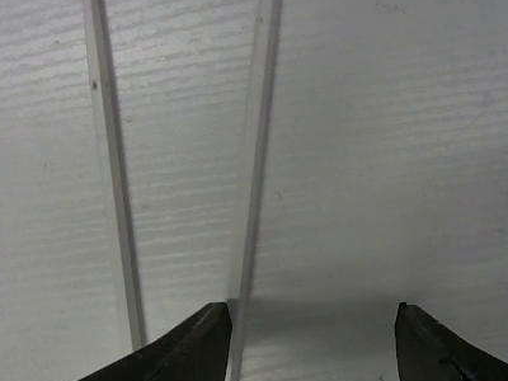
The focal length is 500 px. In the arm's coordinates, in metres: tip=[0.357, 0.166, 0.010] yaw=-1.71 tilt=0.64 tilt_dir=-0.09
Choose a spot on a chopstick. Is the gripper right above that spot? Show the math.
Chopstick: pixel (259, 132)
Spot straight below the gripper: (311, 308)
Offset right in the image ≈ -0.015 m
Offset up in the image ≈ 0.053 m
Image right, in the arm's axes = (cos(yaw), sin(yaw)) = (cos(-1.71), sin(-1.71)) = (-0.139, -0.990)
Image up, in the arm's axes = (-sin(yaw), cos(yaw)) = (0.990, -0.139)
Move = offset right · image right + offset up · image up = -0.015 · (-0.139, -0.990) + 0.053 · (0.990, -0.139) = (0.055, 0.007) m
New position = tip + move = (0.357, 0.166) + (0.055, 0.007) = (0.412, 0.173) m
Distance to move = √(0.055² + 0.007²) = 0.055 m
Lined up (within 0.02 m)? 0.055 ≥ 0.02, so no
